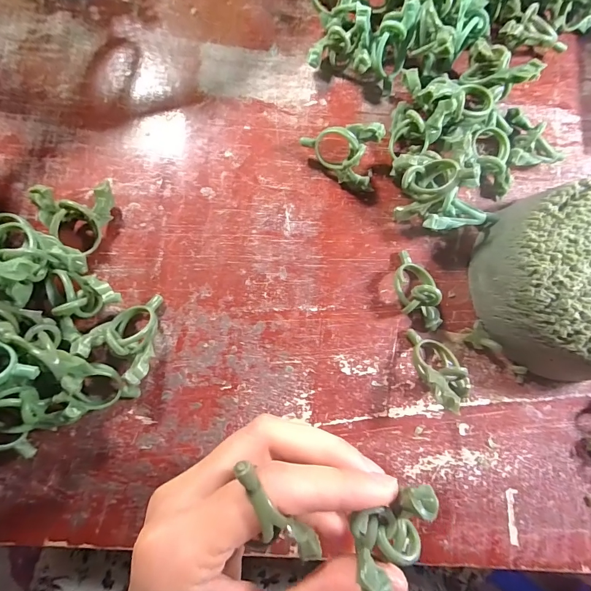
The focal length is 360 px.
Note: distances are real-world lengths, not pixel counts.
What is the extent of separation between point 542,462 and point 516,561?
0.054 meters

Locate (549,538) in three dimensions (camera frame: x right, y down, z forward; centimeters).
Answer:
(14.2, 13.6, 19.8)

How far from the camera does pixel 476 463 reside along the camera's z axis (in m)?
0.199

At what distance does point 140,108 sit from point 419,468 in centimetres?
26.1

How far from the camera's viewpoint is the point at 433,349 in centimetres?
20.7

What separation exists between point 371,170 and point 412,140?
34 millimetres

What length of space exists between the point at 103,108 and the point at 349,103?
0.147 meters

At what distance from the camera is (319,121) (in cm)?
22.1

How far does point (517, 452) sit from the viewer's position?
7.99 inches

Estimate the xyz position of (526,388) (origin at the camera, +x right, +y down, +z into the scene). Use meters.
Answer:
(0.135, 0.054, 0.208)

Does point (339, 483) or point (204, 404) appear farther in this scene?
point (204, 404)

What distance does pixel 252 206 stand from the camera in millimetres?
208

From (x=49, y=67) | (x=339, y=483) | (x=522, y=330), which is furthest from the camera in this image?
(x=49, y=67)

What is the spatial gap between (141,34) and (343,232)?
173mm

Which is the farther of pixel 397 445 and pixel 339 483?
pixel 397 445

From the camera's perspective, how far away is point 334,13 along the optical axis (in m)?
0.215

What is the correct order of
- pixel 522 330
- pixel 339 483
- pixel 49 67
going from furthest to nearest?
pixel 49 67 → pixel 522 330 → pixel 339 483

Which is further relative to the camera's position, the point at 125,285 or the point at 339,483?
the point at 125,285

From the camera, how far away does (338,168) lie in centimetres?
20.9

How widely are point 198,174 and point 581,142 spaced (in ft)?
0.821

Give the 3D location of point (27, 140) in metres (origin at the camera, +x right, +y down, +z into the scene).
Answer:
(-0.151, -0.088, 0.200)

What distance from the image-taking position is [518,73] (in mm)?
196

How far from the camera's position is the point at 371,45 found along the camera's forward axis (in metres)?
0.211
